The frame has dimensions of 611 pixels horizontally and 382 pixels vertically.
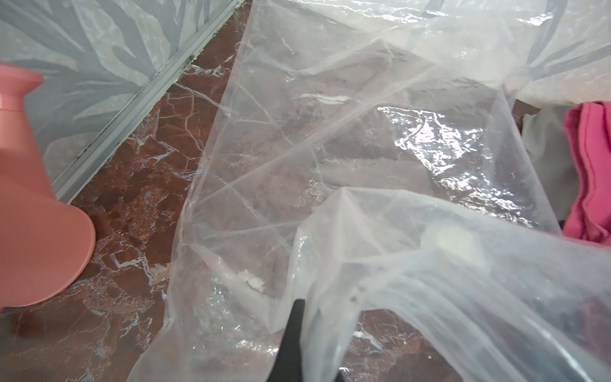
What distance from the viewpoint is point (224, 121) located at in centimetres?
30.8

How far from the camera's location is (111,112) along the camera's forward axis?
331 mm

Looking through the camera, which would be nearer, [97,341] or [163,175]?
[97,341]

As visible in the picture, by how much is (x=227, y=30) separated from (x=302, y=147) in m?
0.26

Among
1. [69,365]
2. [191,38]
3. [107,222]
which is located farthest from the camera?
[191,38]

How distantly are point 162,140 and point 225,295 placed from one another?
0.671 feet

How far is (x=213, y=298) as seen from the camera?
0.745 ft

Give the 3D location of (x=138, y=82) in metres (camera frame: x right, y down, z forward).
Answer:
(-0.275, -0.166, 0.354)

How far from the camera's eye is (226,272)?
0.24m

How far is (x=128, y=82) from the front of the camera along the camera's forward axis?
1.113 ft

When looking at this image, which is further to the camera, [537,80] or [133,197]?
[537,80]

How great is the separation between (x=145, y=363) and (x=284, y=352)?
22.6 centimetres

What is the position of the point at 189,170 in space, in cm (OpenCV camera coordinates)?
(-14.8, -2.3, 27.5)

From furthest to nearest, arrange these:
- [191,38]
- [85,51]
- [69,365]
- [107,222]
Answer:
[191,38], [85,51], [107,222], [69,365]

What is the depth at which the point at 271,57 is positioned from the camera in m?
0.36

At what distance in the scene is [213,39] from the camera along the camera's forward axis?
361 millimetres

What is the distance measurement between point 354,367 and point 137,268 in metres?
0.25

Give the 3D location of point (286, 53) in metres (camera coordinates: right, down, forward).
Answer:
(-0.031, -0.223, 0.373)

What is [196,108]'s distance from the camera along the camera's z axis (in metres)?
0.31

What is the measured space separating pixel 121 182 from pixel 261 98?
0.21 meters

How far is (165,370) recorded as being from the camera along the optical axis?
0.661 feet

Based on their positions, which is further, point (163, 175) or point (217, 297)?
point (163, 175)
